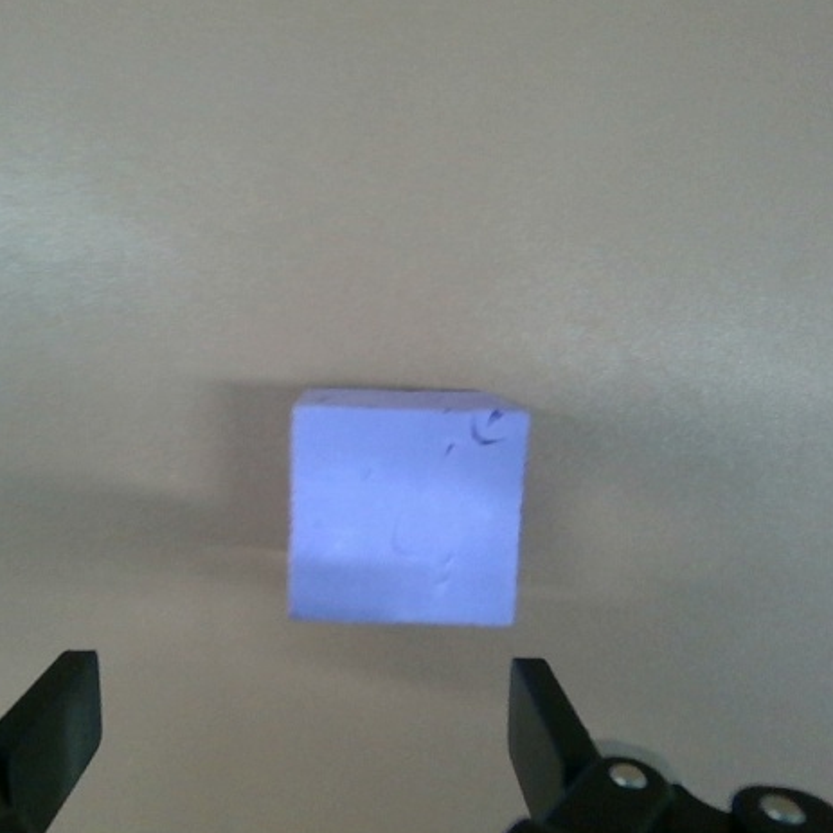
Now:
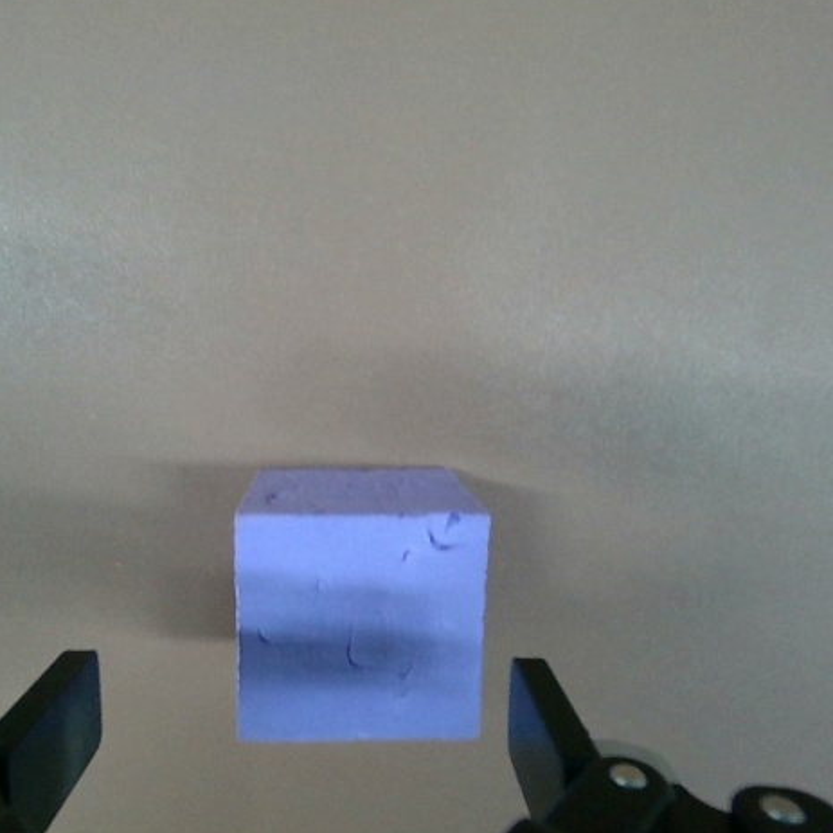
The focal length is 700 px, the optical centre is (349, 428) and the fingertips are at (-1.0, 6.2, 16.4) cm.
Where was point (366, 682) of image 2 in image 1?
[409, 568]
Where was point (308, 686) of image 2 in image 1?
[355, 570]
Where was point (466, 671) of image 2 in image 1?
[504, 560]
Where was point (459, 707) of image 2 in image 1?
[497, 594]
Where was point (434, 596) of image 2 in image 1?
[476, 488]
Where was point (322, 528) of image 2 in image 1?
[372, 419]
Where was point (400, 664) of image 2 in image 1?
[441, 552]
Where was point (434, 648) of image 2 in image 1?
[474, 537]
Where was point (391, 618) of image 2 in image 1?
[434, 507]
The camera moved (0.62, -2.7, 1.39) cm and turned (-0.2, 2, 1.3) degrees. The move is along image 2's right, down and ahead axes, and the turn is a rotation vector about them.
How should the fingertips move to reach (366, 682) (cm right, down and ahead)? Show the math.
Match in image 1: (409, 568)
Lens distortion: small
Corrected for the turn = (409, 568) rotated by (0.2, -2, -1.3) degrees = (388, 564)
Parallax in y = 564 - 682 = -118 px
Pixels from centre = 564 - 428 = 136 px
Depth = (focal length * move down - pixels from centre * move ahead) / parallax = (700 * (-2.7) - 136 * 1.39) / (-118) = (-1890 - 189.04) / (-118) = -2079.04 / (-118) = 17.6 cm
Right of the camera = (x - centre x) * depth / focal length = (366 - 349) * 17.6 / 700 = 0.4 cm
Down from the camera = (y - centre y) * depth / focal length = (682 - 428) * 17.6 / 700 = 6.4 cm
From the fingertips = (right, down, depth) - fingertips = (0.4, 6.4, 17.6) - (-1.0, 6.2, 16.4) = (1.4, 0.2, 1.2) cm
Between the fingers? maybe
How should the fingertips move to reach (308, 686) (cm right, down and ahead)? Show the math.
Match in image 1: (355, 570)
Lens distortion: small
Corrected for the turn = (355, 570) rotated by (0.2, -2, -1.3) degrees = (334, 568)
Parallax in y = 568 - 686 = -118 px
Pixels from centre = 568 - 428 = 140 px
Depth = (focal length * move down - pixels from centre * move ahead) / parallax = (700 * (-2.7) - 140 * 1.39) / (-118) = (-1890 - 194.6) / (-118) = -2084.6 / (-118) = 17.7 cm
Right of the camera = (x - centre x) * depth / focal length = (308 - 349) * 17.7 / 700 = -1.0 cm
Down from the camera = (y - centre y) * depth / focal length = (686 - 428) * 17.7 / 700 = 6.5 cm
From the fingertips = (right, down, depth) - fingertips = (-1.0, 6.5, 17.7) - (-1.0, 6.2, 16.4) = (0.0, 0.3, 1.3) cm
Between the fingers? maybe
